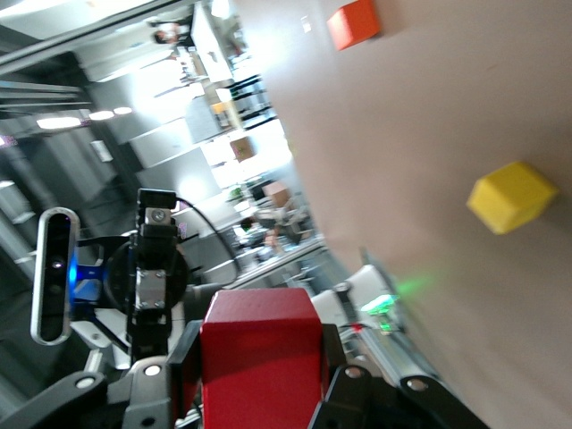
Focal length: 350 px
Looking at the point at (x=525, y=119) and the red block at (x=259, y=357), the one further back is the point at (x=525, y=119).
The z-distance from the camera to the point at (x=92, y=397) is 0.102 metres.
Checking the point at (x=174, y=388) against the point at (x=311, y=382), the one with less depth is the point at (x=174, y=388).
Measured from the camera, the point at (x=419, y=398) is 0.100 metres away.
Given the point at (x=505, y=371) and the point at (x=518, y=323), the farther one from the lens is the point at (x=505, y=371).
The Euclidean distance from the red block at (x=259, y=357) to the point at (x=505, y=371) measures 0.623 metres.
